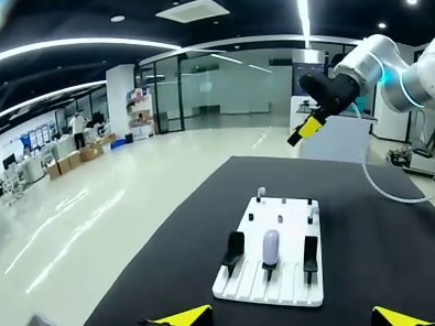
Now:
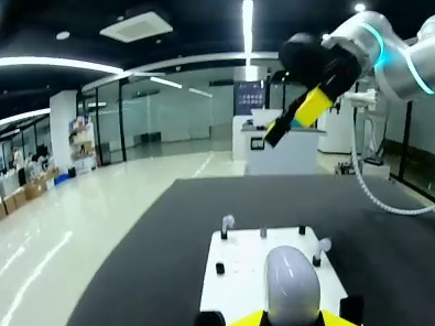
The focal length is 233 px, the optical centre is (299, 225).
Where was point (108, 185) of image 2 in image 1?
[164, 152]
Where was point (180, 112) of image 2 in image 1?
[239, 88]
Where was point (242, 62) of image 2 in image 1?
[301, 43]
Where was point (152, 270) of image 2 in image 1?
[210, 216]
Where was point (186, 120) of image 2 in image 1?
[245, 96]
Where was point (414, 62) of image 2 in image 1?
[404, 82]
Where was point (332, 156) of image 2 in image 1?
[385, 143]
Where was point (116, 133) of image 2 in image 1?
[174, 104]
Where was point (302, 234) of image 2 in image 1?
[309, 204]
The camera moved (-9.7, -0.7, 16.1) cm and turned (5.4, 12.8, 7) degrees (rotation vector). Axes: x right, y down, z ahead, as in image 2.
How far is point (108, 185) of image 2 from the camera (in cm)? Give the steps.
Same point in image 1: (164, 152)
Lens distortion: too large to triangulate
Estimated depth ≈ 270.1 cm
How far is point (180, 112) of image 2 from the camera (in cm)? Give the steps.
Same point in image 1: (239, 88)
Lens distortion: too large to triangulate
Estimated depth ≈ 397.3 cm
